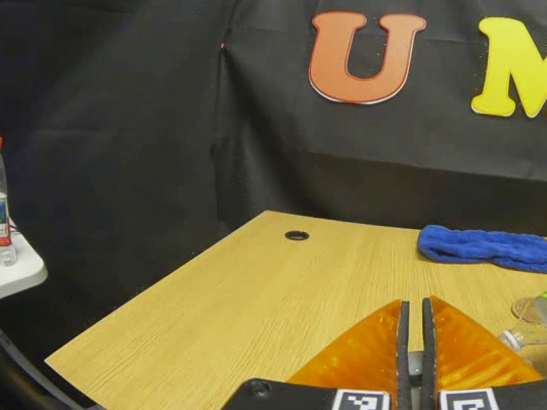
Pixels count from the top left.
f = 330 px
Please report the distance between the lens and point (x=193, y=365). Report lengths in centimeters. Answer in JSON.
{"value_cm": 32.4}
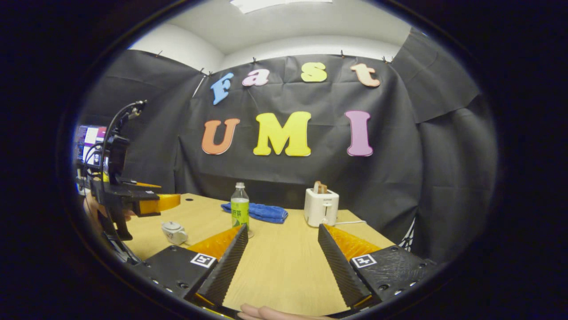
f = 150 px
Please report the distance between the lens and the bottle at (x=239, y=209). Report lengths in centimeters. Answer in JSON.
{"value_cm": 43.7}
